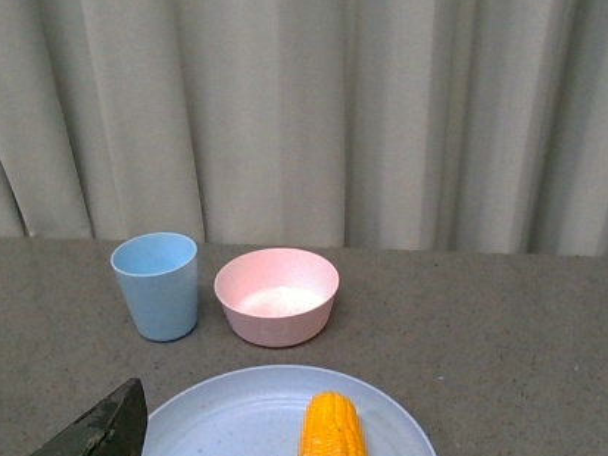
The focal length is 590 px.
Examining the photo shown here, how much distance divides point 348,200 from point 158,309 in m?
0.28

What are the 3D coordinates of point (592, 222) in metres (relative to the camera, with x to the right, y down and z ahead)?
(0.338, -0.006, 0.672)

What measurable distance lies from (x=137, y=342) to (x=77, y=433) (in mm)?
501

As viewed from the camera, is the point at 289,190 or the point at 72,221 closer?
the point at 289,190

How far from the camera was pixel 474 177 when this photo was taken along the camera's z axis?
689 millimetres

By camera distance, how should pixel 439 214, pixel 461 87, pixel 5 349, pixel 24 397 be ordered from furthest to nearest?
pixel 439 214 → pixel 461 87 → pixel 5 349 → pixel 24 397

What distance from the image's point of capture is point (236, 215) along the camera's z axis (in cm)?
71.2

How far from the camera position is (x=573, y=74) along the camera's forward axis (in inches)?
24.67

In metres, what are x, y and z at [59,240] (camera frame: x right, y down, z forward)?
(-0.304, 0.016, 0.740)

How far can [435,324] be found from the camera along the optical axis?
571mm

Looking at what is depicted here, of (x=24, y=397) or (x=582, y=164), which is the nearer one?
(x=24, y=397)

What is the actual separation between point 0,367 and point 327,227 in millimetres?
374

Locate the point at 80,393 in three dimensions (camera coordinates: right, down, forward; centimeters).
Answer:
(-19.1, 14.2, 50.0)

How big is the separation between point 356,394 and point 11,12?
1.642 ft

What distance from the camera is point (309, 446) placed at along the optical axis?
0.38 metres

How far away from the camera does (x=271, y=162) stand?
2.166 feet

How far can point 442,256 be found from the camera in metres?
0.69

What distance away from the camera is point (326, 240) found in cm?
71.8

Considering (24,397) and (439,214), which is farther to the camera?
(439,214)

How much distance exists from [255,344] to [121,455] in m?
0.47

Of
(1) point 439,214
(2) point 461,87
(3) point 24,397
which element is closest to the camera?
(3) point 24,397

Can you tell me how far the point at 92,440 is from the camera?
81mm

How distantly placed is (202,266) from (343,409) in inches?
12.31
